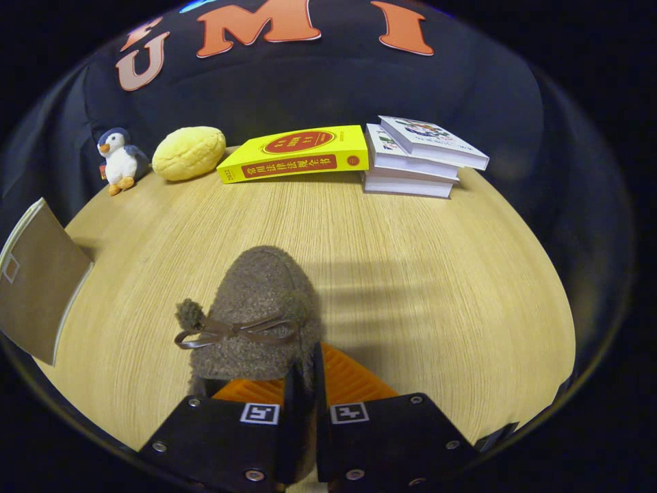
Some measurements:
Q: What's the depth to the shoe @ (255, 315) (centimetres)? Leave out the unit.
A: 12.7
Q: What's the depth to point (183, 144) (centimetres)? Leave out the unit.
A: 33.3
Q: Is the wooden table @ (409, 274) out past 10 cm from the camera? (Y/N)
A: Y
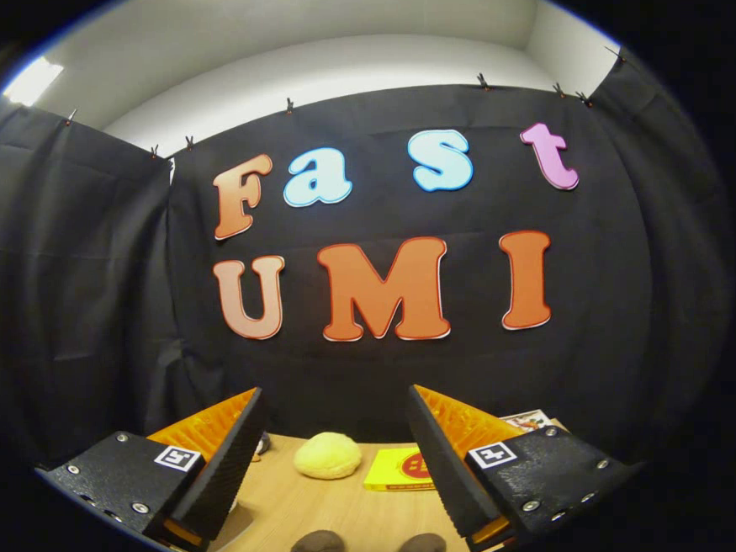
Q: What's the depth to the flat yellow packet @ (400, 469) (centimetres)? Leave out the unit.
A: 48.9
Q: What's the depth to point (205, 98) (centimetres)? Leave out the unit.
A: 102.7
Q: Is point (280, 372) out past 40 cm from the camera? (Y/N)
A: Y
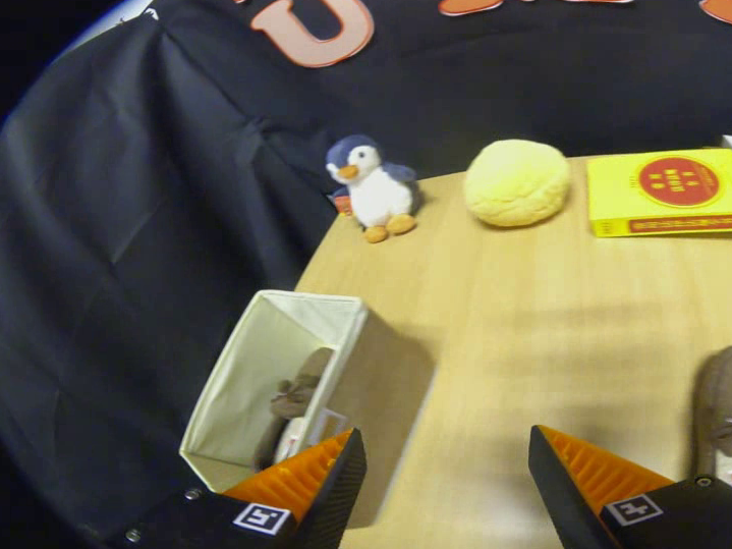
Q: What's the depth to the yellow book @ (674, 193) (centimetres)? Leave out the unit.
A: 29.1
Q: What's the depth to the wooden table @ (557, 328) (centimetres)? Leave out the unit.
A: 34.0
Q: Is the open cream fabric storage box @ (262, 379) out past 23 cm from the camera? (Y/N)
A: Y
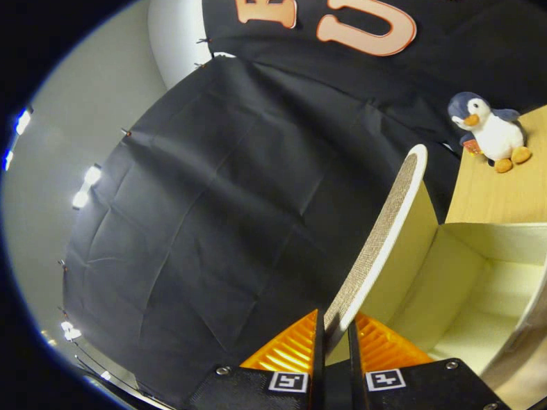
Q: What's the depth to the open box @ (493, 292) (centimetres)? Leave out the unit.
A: 21.3
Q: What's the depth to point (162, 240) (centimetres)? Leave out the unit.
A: 79.6
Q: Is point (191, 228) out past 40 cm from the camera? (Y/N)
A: Y
